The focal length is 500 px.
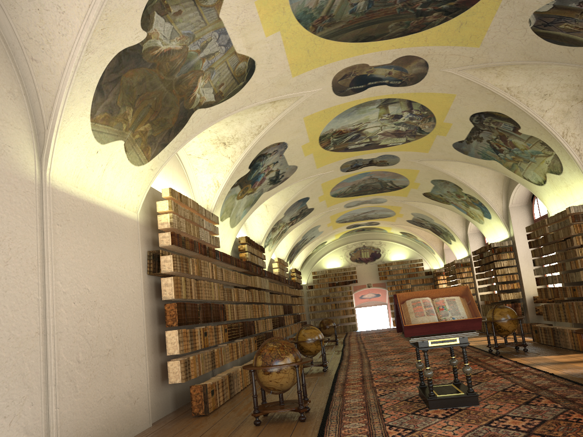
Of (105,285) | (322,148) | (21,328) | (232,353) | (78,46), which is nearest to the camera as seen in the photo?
(21,328)

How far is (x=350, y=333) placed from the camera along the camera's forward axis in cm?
3557

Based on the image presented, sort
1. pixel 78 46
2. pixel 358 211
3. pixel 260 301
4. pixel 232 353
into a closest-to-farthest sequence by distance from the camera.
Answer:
pixel 78 46, pixel 232 353, pixel 260 301, pixel 358 211

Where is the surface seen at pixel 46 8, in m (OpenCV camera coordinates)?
(-3.24, -2.91, 6.67)

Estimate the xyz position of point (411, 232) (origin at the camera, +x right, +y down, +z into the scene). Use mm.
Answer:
(8655, 278, 36455)

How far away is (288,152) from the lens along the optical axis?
16301 millimetres

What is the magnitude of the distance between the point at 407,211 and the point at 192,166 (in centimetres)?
1878

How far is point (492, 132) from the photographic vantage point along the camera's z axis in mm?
15477

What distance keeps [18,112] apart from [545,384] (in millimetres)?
9823

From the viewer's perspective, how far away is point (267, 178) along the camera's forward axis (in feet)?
56.8

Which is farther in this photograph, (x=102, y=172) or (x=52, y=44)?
(x=102, y=172)

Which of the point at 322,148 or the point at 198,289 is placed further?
the point at 322,148

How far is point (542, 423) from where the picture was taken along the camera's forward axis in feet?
22.0

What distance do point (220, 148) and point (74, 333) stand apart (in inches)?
299

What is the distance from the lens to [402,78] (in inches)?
514

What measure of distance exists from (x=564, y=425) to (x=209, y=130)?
33.2 ft

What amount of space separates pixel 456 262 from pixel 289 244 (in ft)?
31.9

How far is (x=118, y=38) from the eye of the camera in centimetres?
737

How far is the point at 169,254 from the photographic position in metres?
11.3

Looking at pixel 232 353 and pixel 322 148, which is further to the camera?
pixel 322 148

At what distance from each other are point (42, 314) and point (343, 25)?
7.69m

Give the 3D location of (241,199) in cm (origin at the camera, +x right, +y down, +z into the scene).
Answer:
(-165, -97, 1675)

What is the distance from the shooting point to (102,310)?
840cm
